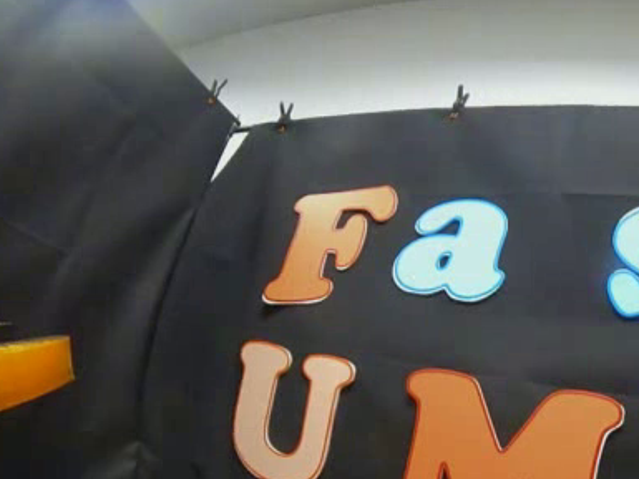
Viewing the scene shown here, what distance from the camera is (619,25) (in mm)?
1249

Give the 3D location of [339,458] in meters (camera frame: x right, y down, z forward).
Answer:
(0.007, 0.346, 0.708)

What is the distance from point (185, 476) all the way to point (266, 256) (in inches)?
18.80

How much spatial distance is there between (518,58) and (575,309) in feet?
3.517

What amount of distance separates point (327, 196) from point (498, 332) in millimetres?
436

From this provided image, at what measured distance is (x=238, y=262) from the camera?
3.305 feet

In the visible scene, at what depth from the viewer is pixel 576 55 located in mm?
1275

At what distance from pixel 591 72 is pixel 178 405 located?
1.321 meters

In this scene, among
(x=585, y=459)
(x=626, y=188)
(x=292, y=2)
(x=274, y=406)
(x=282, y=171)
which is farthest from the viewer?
(x=292, y=2)

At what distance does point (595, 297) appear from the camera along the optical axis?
0.587 meters

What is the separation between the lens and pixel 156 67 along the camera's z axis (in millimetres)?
1089

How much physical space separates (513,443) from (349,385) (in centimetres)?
26.2

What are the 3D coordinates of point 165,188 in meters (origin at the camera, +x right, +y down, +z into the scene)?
(-0.353, -0.130, 1.142)

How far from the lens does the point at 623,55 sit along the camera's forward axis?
119.2 centimetres

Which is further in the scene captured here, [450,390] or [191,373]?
[191,373]

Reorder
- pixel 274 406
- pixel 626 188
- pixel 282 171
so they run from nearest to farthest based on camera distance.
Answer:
pixel 626 188 < pixel 274 406 < pixel 282 171

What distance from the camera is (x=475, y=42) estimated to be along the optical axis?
1506mm

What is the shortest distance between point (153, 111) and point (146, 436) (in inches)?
28.55

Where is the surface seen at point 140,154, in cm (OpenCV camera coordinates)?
(-40.8, -20.6, 110.1)

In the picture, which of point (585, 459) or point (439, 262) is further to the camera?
point (439, 262)

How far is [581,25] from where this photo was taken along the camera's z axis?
1.323 meters

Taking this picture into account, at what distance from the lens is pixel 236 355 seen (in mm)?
908
